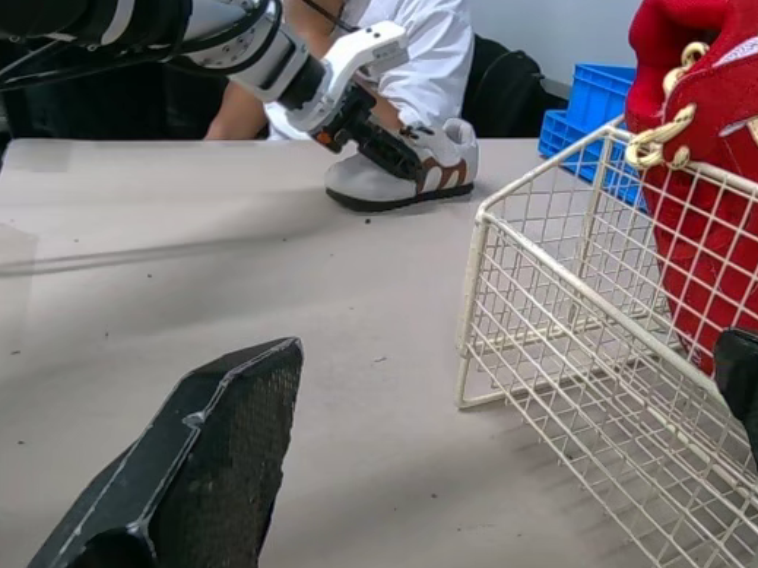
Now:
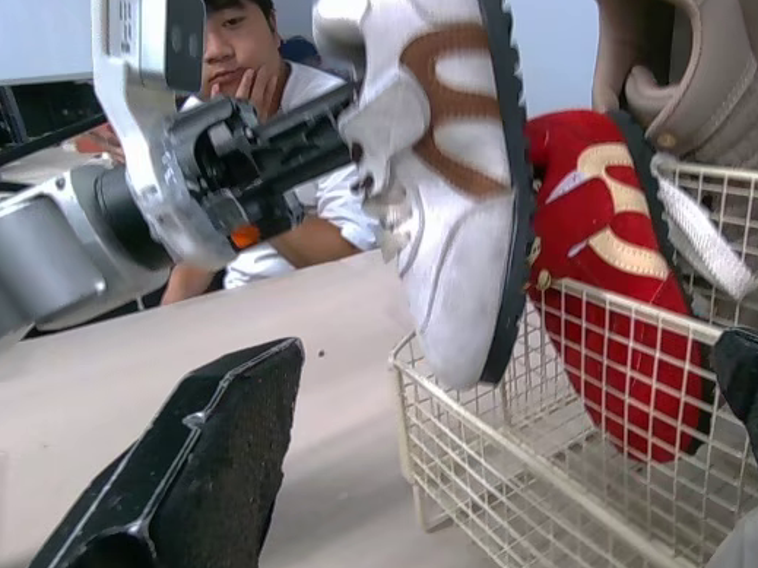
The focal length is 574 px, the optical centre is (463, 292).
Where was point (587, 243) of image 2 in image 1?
[746, 124]
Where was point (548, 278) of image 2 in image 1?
[686, 157]
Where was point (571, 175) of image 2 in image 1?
[750, 42]
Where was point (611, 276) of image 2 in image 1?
out of view
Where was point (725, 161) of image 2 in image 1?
out of view
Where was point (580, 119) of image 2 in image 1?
out of view
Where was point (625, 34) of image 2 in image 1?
out of view
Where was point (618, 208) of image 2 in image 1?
out of view
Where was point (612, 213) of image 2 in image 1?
out of view
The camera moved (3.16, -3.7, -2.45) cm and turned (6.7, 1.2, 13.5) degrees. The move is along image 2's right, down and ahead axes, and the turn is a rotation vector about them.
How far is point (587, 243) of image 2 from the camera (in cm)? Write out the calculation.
In image 1: (746, 124)
Lens distortion: small
Corrected for the turn = (746, 124) rotated by (-6.7, -1.2, -13.5) degrees = (685, 139)
Shift in y = 139 − 243 = -104 px
Pixels from centre = 139 − 292 = -153 px
Depth = (focal length × move down − pixels from centre × move ahead) / shift = (574 × (-3.7) − (-153) × (-2.45)) / (-104) = (-2123.8 − 374.85) / (-104) = -2498.65 / (-104) = 24.0 cm
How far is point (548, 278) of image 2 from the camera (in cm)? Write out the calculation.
In image 1: (686, 157)
Lens distortion: small
Corrected for the turn = (686, 157) rotated by (-6.7, -1.2, -13.5) degrees = (638, 181)
Shift in y = 181 − 278 = -97 px
Pixels from centre = 181 − 292 = -111 px
Depth = (focal length × move down − pixels from centre × move ahead) / shift = (574 × (-3.7) − (-111) × (-2.45)) / (-97) = (-2123.8 − 271.95) / (-97) = -2395.75 / (-97) = 24.7 cm
